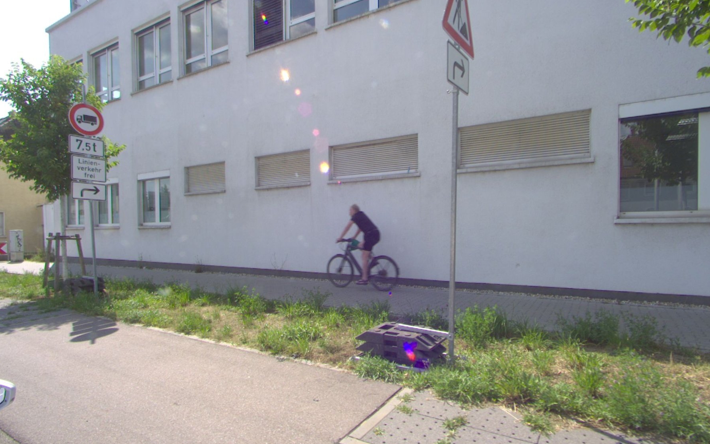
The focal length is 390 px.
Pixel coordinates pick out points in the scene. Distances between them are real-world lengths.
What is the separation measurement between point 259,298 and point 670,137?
11110mm

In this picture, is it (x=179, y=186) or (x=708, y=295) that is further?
(x=179, y=186)

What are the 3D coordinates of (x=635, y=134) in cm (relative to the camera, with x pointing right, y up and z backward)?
(714, 215, -990)

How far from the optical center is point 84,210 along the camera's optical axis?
18.6 m

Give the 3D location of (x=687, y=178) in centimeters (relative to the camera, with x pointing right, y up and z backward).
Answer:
(933, 116, -1083)

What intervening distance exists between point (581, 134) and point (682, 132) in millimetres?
4934

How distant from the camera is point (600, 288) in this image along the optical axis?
6.62 metres

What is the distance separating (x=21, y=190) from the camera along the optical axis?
24323 millimetres

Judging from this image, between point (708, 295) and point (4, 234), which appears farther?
point (4, 234)

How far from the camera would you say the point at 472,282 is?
7749mm

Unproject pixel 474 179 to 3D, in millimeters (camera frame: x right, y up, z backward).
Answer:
(2373, 818, -7728)

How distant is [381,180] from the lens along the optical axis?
8902 millimetres

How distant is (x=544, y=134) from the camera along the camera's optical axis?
727cm

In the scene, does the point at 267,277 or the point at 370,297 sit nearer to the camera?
the point at 370,297

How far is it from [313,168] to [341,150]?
882 mm

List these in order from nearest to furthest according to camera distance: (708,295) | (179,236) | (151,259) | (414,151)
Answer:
(708,295)
(414,151)
(179,236)
(151,259)

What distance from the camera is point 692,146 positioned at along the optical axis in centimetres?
1079

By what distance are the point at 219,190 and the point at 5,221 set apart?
20.6 metres

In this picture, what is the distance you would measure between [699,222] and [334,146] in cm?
717

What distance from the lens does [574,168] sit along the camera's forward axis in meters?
6.85

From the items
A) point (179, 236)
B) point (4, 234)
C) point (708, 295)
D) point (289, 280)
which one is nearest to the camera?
point (708, 295)

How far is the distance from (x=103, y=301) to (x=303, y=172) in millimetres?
5267

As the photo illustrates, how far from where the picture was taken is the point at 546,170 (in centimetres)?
708
